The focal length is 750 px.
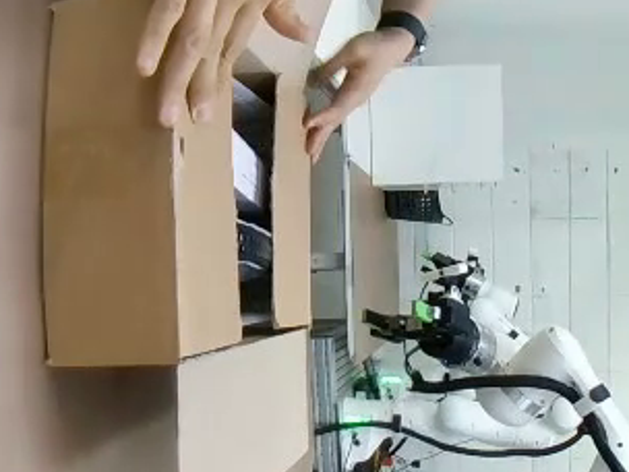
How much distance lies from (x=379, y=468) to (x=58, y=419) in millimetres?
2086

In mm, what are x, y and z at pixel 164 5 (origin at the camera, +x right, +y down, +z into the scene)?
(-90, -137, 427)

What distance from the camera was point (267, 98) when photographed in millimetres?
753

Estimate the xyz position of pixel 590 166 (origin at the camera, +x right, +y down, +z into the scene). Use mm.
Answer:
(1218, -334, 3200)

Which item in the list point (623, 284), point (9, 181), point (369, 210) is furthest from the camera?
point (623, 284)

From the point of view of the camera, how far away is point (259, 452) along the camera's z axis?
60.7 centimetres

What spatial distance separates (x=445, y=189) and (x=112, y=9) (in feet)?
9.76

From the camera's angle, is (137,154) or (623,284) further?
(623,284)

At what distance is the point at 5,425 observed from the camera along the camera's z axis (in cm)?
42.7

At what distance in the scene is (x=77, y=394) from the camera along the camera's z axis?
51.7 cm

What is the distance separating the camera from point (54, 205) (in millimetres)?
481

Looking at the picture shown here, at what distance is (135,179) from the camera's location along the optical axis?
1.526 feet

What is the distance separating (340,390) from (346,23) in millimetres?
1033

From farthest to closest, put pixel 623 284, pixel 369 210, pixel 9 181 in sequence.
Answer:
pixel 623 284
pixel 369 210
pixel 9 181

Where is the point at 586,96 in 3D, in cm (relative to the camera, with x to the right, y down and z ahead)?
(119.4, -65.5, 319.2)

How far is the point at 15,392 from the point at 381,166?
205.1 centimetres

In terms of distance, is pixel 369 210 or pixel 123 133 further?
pixel 369 210

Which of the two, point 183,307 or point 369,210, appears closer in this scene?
point 183,307

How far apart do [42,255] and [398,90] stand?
2000 mm

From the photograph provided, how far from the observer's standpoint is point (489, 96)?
2323 millimetres

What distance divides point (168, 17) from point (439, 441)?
72.31 inches

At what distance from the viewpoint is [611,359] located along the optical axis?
10.489 ft

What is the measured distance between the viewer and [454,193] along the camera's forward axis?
3.36 metres
